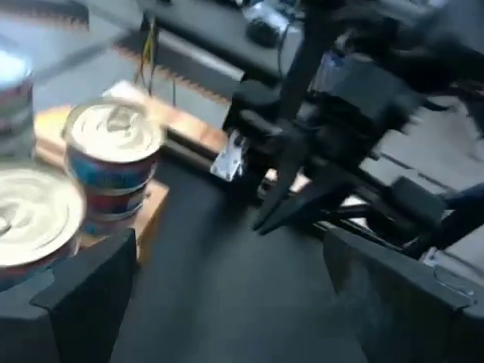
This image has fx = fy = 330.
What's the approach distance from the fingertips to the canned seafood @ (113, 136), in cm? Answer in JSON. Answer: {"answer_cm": 18.5}
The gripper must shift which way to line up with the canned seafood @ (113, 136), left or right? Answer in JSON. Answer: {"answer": "left"}
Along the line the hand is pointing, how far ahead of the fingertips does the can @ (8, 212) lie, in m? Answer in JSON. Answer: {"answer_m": 0.094}
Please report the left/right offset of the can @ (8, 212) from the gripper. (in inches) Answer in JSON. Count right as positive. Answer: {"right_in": -5.4}
